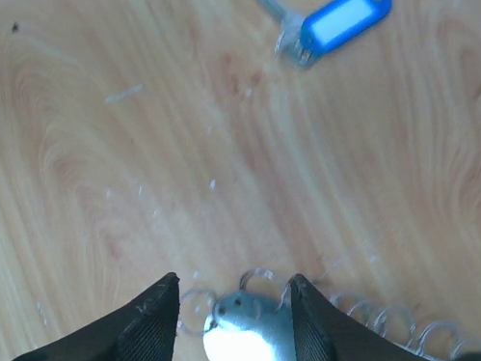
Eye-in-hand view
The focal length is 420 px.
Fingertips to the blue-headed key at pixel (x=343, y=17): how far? 5.6 in away.
